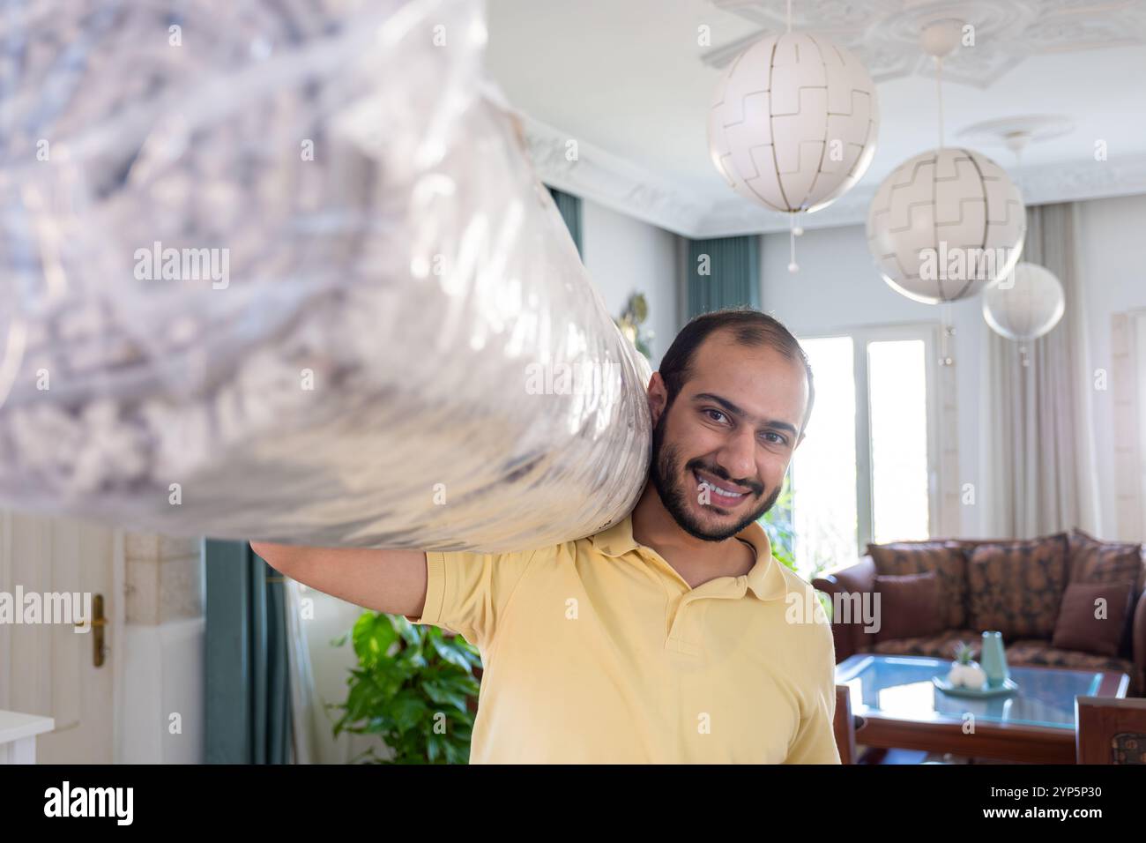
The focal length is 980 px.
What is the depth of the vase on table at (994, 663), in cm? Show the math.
Edge pixels: (988, 631), (997, 688)
Physical size ≈ 25.0 cm
Size in the image = √((997 - 988)² + (688 - 631)²) = 58 px
Depth = focal length × physical size / size in the image = 980 × 25.0 / 58 = 422.4 cm
